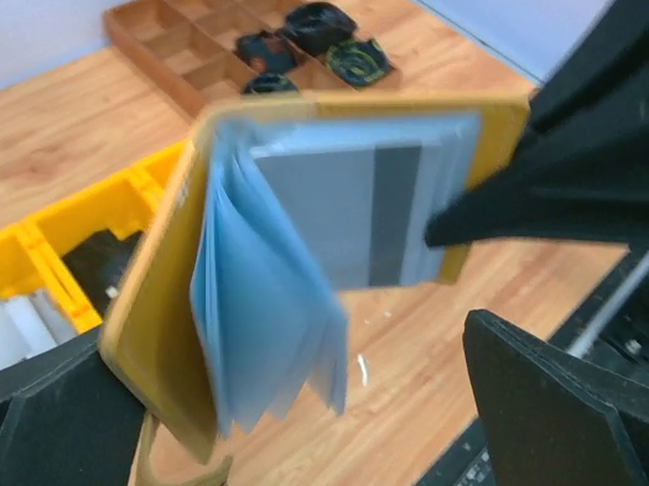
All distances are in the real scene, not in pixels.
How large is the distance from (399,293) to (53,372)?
0.535 meters

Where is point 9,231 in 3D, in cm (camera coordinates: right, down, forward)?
(-30.1, -1.1, 49.8)

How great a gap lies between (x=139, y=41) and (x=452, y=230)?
0.673m

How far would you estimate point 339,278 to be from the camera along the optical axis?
20.0 cm

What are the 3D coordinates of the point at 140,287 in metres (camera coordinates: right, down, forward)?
(-0.039, 0.010, 0.113)

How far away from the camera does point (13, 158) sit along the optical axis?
64.0 cm

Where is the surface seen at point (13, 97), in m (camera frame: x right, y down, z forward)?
(-0.415, -0.195, 0.696)

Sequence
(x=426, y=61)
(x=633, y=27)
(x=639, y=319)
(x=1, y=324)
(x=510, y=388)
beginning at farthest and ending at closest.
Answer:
(x=426, y=61), (x=639, y=319), (x=1, y=324), (x=633, y=27), (x=510, y=388)

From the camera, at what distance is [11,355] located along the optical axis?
0.495 metres

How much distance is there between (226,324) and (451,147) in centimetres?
7.9

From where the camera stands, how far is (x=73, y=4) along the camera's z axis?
70.7 centimetres

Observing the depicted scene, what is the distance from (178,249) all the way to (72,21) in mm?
740

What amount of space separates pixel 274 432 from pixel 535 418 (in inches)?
17.38

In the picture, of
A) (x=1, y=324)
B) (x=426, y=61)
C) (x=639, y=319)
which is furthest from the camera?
(x=426, y=61)

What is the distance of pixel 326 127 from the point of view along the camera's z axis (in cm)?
14.7

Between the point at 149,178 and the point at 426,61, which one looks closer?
the point at 149,178

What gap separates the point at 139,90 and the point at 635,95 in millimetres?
705

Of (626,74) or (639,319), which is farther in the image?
(639,319)

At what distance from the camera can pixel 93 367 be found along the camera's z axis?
104mm

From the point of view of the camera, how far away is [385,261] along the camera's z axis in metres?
0.196

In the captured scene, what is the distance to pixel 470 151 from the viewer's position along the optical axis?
0.512 feet

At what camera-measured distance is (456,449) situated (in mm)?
522

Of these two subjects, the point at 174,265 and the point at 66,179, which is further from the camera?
the point at 66,179
